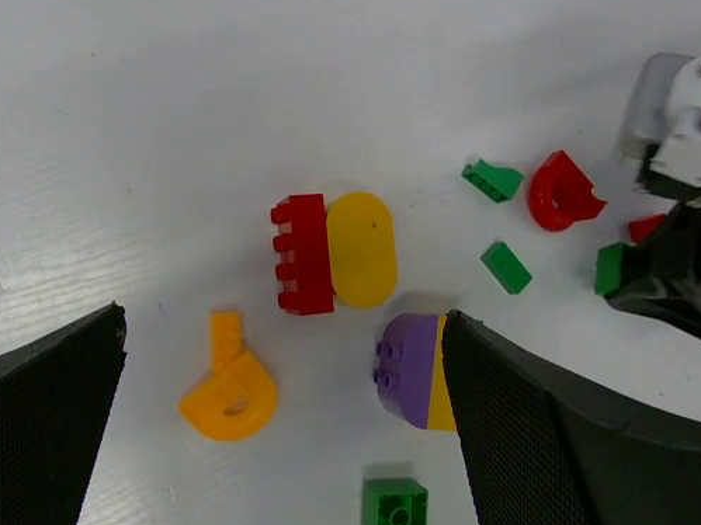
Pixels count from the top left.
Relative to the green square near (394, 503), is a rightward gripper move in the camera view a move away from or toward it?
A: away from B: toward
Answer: B
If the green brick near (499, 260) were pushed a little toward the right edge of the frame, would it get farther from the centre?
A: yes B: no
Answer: A
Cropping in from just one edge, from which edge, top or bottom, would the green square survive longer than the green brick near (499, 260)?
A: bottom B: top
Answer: B
